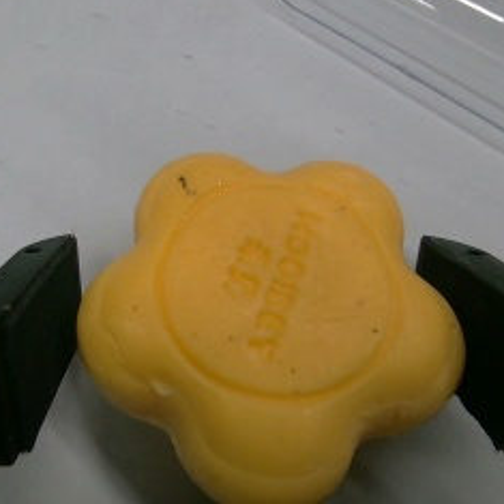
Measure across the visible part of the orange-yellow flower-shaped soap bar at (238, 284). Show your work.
Physical size ≈ 5.8 cm
Endpoints: (146, 192), (388, 434)
Apparent size = √((388 − 146)² + (434 − 192)²) = 342 px
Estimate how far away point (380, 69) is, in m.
0.15
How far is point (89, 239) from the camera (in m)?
0.12
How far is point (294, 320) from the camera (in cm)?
7.2
